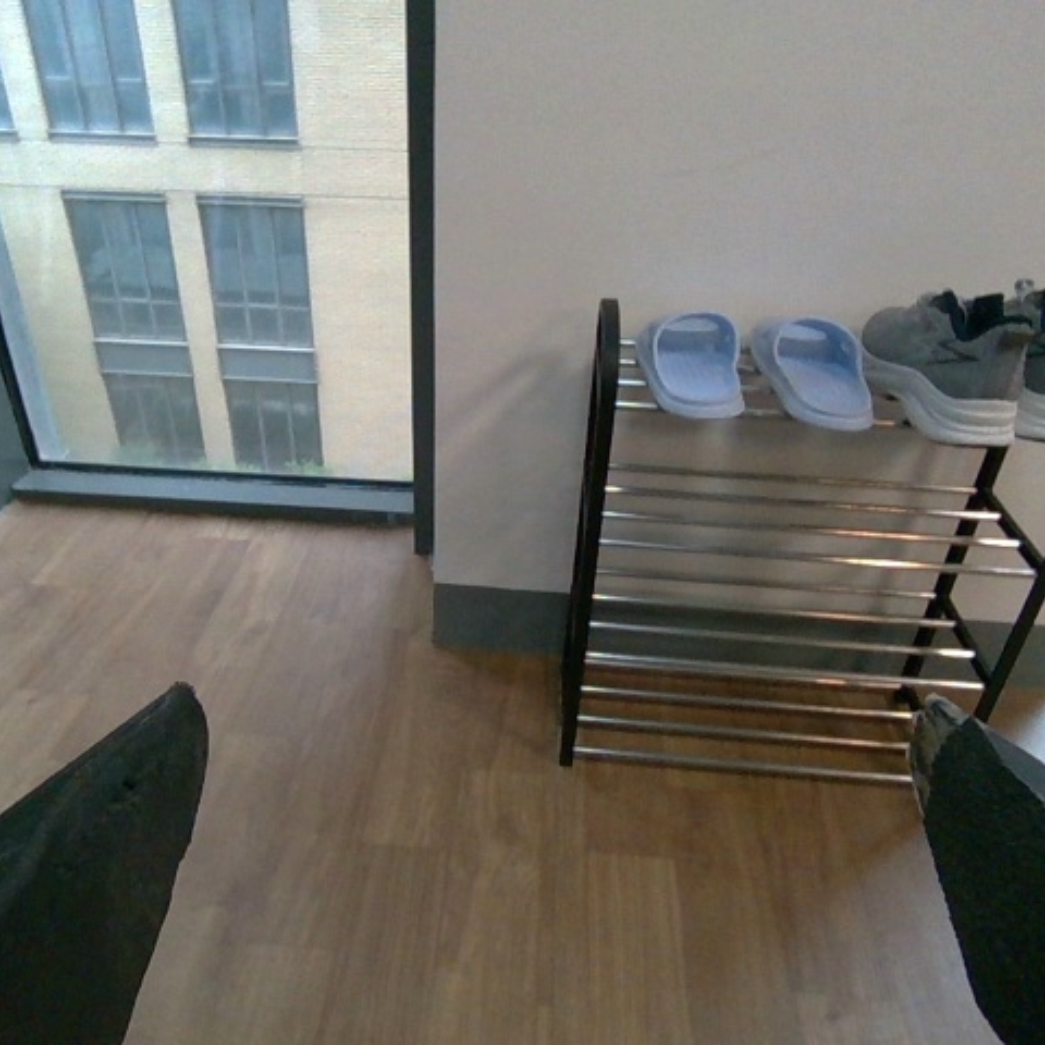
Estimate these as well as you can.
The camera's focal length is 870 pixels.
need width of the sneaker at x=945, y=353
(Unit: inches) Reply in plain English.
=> About 6.2 in.
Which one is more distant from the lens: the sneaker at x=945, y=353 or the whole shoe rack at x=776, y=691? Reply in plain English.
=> My answer is the whole shoe rack.
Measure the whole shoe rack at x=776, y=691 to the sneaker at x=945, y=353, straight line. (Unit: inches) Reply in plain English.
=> Roughly 20.3 in.
